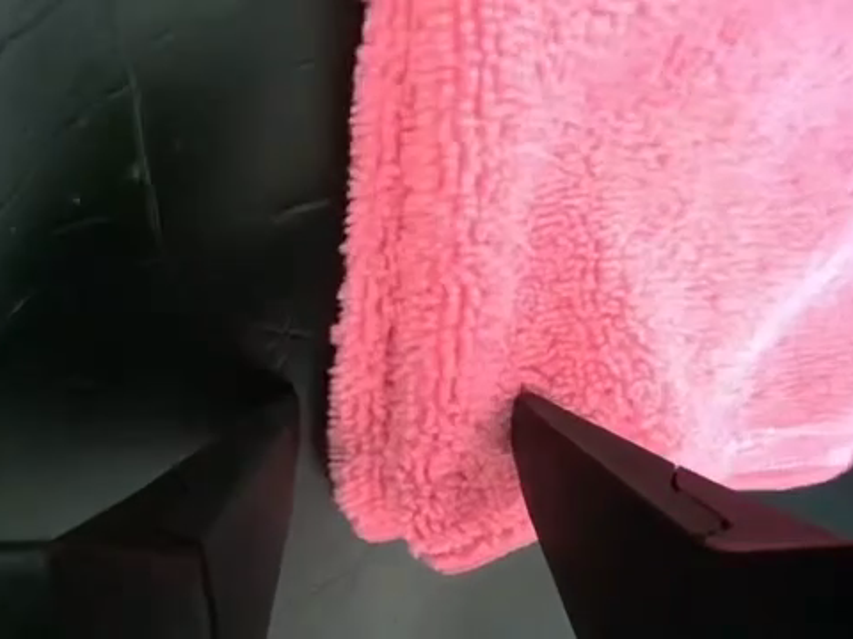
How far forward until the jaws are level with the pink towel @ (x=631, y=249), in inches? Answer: 0.5
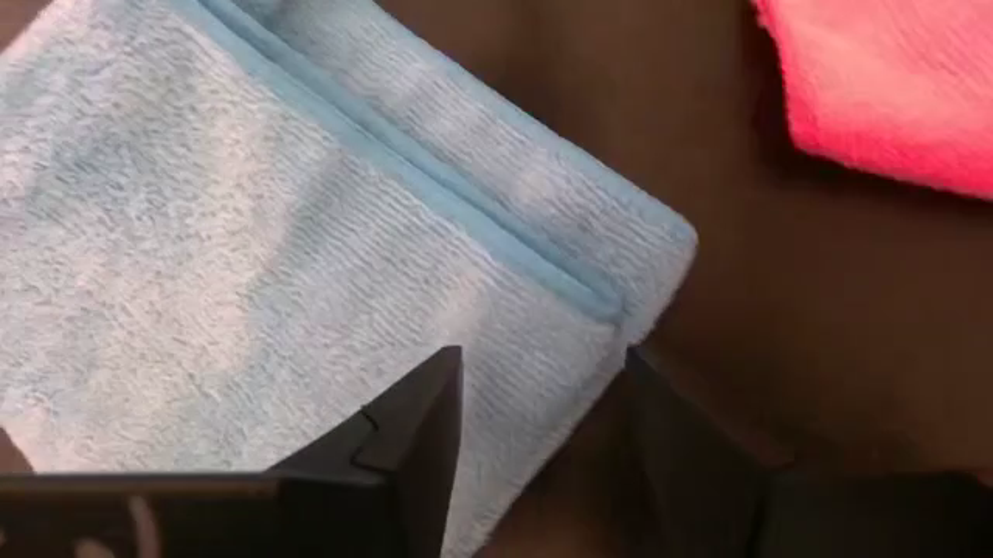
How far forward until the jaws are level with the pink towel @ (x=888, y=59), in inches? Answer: 0.8
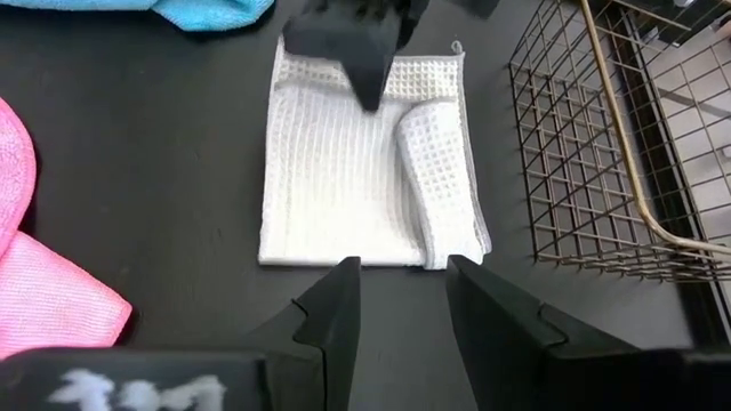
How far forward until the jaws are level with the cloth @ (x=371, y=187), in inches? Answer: 7.4
